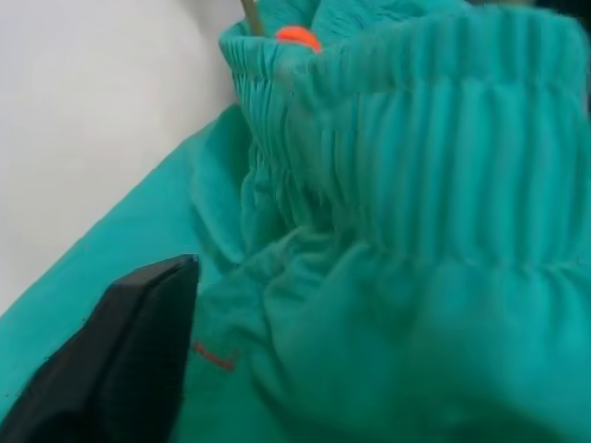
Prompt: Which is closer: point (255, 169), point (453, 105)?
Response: Point (453, 105) sits closer.

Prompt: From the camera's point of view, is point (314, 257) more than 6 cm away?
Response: Yes.

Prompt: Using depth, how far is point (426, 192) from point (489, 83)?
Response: Approximately 1.7 cm.

